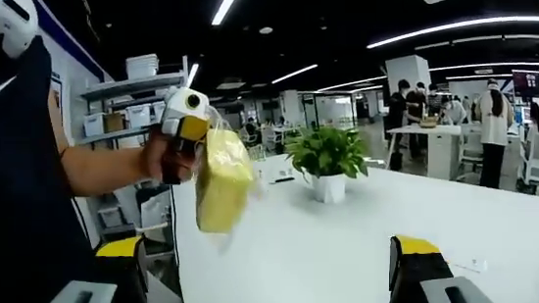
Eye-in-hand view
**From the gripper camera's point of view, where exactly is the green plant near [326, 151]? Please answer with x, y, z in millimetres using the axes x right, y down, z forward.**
(222, 7, 760)

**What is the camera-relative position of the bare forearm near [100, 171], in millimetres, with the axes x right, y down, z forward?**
(-308, 39, 286)

